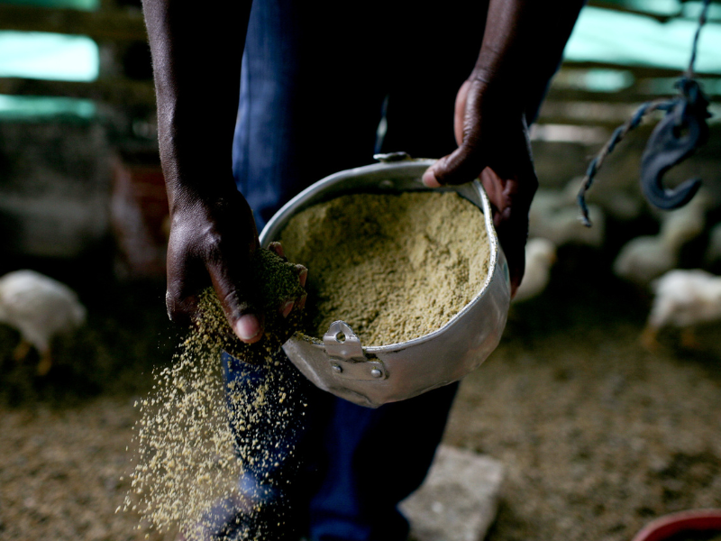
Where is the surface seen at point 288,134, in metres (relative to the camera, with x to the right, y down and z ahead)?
(-0.12, -0.22, 0.85)

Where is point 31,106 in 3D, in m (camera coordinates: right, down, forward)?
(-1.43, -0.71, 2.22)

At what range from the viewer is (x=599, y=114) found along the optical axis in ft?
11.0

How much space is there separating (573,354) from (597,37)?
1790 mm

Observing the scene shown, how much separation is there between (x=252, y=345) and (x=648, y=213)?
3127mm

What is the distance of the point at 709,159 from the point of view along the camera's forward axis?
3.39 metres

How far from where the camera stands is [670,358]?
230 centimetres

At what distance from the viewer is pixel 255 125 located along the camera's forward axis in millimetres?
856

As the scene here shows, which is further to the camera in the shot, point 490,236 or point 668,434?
point 668,434

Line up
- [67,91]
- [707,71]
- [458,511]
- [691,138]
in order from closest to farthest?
[691,138] → [458,511] → [67,91] → [707,71]

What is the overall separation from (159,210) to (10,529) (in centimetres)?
127

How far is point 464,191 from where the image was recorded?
84cm

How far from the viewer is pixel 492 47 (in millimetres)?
800

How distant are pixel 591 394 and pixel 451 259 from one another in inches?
56.7

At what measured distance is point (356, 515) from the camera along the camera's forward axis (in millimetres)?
1023

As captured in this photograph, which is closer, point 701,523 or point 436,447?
point 436,447

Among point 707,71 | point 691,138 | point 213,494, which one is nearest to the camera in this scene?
point 213,494

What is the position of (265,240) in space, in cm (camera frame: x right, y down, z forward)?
(-14, -4, 75)

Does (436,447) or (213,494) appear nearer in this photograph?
(213,494)

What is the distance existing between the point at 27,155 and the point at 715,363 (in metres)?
3.01

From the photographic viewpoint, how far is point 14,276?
1.74m

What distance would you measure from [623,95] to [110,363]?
9.49 feet

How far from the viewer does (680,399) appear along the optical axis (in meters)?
2.00
